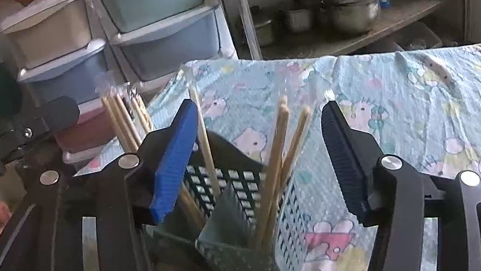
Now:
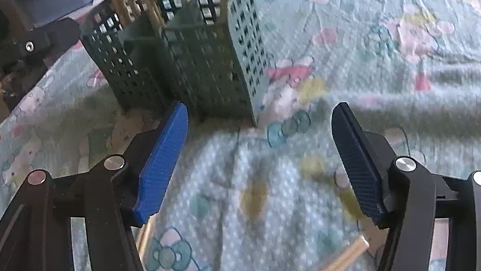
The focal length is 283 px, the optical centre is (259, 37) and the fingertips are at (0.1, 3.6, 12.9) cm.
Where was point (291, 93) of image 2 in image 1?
[330, 267]
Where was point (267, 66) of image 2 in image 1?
[305, 232]
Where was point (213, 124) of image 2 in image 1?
out of view
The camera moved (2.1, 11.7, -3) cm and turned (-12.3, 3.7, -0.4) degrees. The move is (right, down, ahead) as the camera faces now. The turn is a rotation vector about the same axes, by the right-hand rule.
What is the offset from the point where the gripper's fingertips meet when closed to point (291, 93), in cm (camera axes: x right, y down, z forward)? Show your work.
Match in image 1: (330, 267)
Lens distortion: too large to triangulate
Estimated depth ≈ 27.2 cm
Right of the camera = (x - centre x) * depth / focal length = (291 - 259) * 27.2 / 283 = 3.1 cm
Down from the camera = (y - centre y) * depth / focal length = (93 - 37) * 27.2 / 283 = 5.4 cm
Offset = (right, down, depth) - fingertips = (3.1, 5.4, 27.2) - (0.1, 3.6, 12.9) = (3.0, 1.8, 14.3) cm
Is that point where the fingertips would close? no
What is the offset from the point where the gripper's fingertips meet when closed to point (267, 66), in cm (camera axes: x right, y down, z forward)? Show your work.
Match in image 1: (305, 232)
Lens distortion: too large to triangulate
Estimated depth ≈ 30.0 cm
Right of the camera = (x - centre x) * depth / focal length = (267 - 259) * 30.0 / 283 = 0.8 cm
Down from the camera = (y - centre y) * depth / focal length = (66 - 37) * 30.0 / 283 = 3.1 cm
Offset = (right, down, depth) - fingertips = (0.8, 3.1, 30.0) - (0.1, 3.6, 12.9) = (0.7, -0.5, 17.1) cm
Is that point where the fingertips would close? no
